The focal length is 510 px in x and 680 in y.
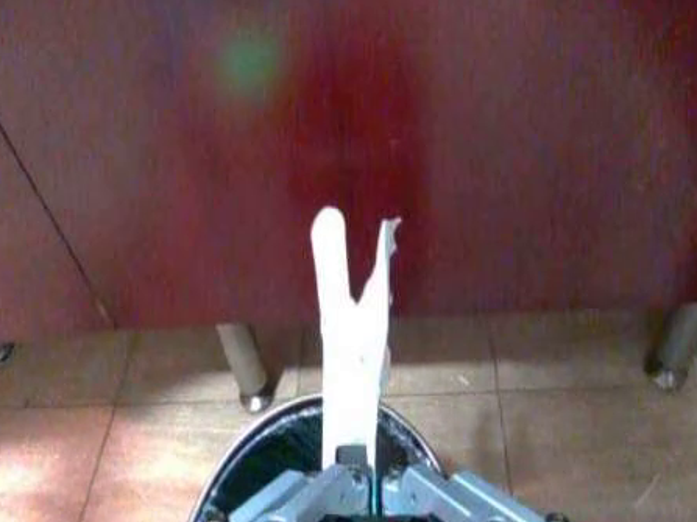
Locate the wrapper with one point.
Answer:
(353, 331)

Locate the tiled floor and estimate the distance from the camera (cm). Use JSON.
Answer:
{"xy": [28, 423], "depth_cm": 83.4}

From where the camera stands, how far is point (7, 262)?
1.878 ft

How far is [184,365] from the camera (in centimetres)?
86.1

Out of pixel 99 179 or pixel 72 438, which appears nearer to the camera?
pixel 99 179

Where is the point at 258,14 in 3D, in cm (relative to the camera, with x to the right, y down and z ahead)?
(-7.3, -14.7, 41.3)

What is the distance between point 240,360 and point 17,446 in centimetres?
39.6

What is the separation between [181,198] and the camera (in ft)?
1.703

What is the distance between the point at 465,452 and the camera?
0.727 meters

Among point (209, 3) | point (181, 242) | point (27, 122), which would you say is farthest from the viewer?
point (181, 242)

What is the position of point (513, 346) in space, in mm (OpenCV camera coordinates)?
(262, 103, 809)

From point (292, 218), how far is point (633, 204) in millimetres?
340

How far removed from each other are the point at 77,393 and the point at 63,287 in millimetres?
325

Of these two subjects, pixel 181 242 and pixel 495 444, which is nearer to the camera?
pixel 181 242

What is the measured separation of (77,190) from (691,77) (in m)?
0.572

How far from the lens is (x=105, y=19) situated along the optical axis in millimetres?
418

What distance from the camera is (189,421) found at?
80.5 centimetres

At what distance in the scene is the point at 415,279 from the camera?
0.572m

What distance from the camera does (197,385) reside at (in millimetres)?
839
